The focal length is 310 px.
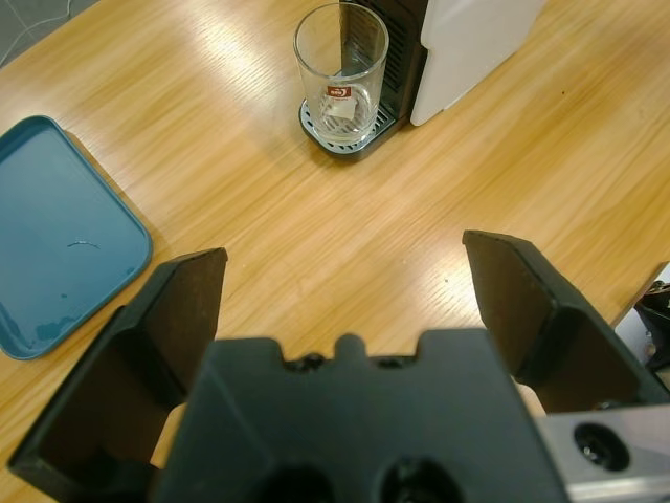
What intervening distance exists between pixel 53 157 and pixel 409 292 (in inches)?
15.96

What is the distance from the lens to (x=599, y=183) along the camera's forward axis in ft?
1.060

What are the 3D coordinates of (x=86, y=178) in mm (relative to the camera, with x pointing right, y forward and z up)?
(-269, 324, 98)

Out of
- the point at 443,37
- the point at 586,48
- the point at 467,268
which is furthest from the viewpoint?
the point at 586,48

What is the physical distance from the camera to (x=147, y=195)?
0.323 meters

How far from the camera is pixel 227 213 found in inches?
12.53

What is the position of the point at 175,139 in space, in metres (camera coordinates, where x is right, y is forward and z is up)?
(-0.181, 0.338, 0.143)

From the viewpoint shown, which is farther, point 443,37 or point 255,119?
point 255,119

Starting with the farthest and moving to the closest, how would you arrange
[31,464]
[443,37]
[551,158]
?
[551,158] > [443,37] > [31,464]

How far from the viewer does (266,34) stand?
369 mm

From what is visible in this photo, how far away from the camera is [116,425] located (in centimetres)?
6.9

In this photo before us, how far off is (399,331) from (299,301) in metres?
0.098

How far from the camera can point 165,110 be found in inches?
13.61

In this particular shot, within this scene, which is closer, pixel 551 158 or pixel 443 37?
pixel 443 37

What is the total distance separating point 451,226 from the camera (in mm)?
314

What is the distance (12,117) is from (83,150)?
11.3 centimetres

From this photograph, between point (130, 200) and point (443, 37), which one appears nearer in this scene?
point (443, 37)

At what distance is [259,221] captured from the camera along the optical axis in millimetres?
316

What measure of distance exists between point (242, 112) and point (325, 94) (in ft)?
0.470

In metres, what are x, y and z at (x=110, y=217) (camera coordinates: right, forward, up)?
(-0.235, 0.314, 0.055)

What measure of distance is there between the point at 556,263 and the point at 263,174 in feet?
1.015

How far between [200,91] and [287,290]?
252 mm

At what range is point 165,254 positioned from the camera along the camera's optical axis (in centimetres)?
30.9
